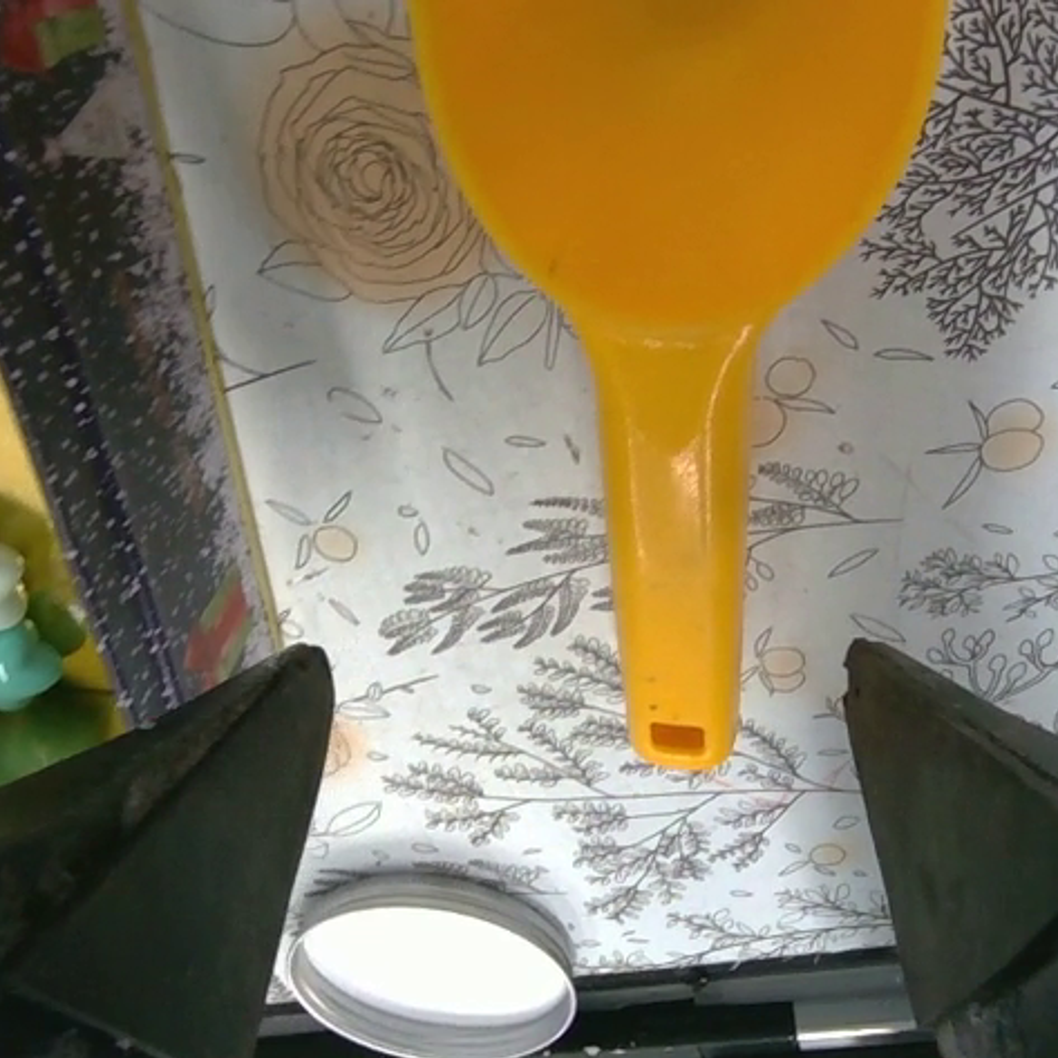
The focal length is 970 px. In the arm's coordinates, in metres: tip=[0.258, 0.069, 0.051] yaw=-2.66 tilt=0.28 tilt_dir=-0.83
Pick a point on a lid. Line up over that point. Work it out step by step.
Lid: pixel (426, 962)
Where the gripper would land: (606, 494)
Error right in the image ≈ -0.056 m
Error up in the image ≈ -0.168 m
Image right, in the arm's axes = (cos(yaw), sin(yaw)) = (cos(-2.66), sin(-2.66)) = (-0.886, -0.463)
Image up, in the arm's axes = (-sin(yaw), cos(yaw)) = (0.463, -0.886)
Move = error right × image right + error up × image up = -0.056 × (-0.886, -0.463) + (-0.168) × (0.463, -0.886) = (-0.028, 0.175) m
Target = tip + move = (0.258, 0.069) + (-0.028, 0.175) = (0.230, 0.244) m
Distance to move = √((-0.028)² + 0.175²) = 0.177 m
Already lined up (within 0.02 m)? 0.177 ≥ 0.02, so no
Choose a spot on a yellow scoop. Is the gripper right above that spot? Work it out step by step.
Yellow scoop: pixel (676, 135)
Where the gripper would land: (606, 494)
Error right in the image ≈ 0.011 m
Error up in the image ≈ 0.077 m
Image right, in the arm's axes = (cos(yaw), sin(yaw)) = (cos(-2.66), sin(-2.66)) = (-0.886, -0.463)
Image up, in the arm's axes = (-sin(yaw), cos(yaw)) = (0.463, -0.886)
Move = error right × image right + error up × image up = 0.011 × (-0.886, -0.463) + 0.077 × (0.463, -0.886) = (0.026, -0.073) m
Target = tip + move = (0.258, 0.069) + (0.026, -0.073) = (0.284, -0.004) m
Distance to move = √(0.026² + (-0.073)²) = 0.077 m
Lined up (within 0.02 m)? 0.077 ≥ 0.02, so no
